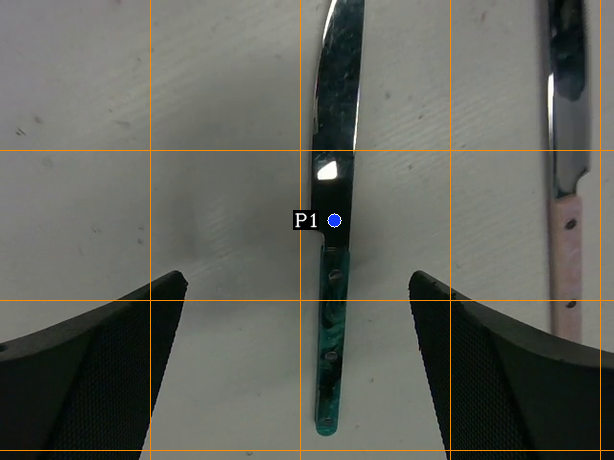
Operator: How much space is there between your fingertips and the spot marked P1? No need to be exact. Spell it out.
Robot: four centimetres
